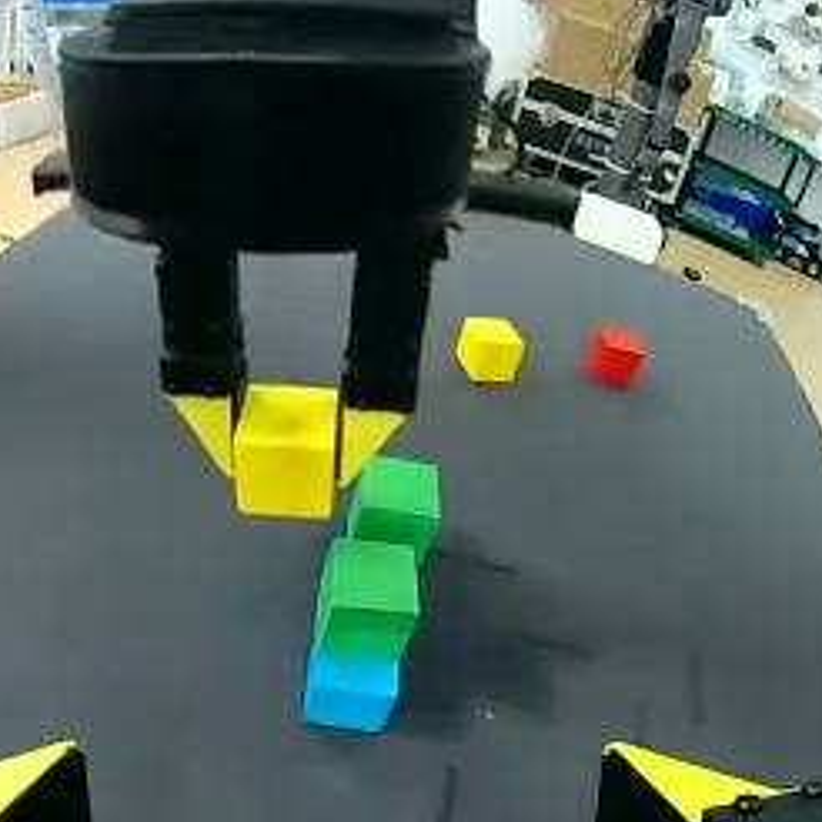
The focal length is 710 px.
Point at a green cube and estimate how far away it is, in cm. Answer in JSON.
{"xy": [372, 579], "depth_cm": 23.8}
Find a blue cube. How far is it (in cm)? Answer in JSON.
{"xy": [352, 696], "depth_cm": 24.4}
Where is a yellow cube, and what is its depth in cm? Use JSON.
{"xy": [292, 422], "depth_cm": 21.5}
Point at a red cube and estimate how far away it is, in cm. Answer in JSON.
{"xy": [619, 355], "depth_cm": 46.7}
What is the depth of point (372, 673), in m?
0.24
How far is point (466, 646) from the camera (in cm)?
29.8
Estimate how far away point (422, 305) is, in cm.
18.0
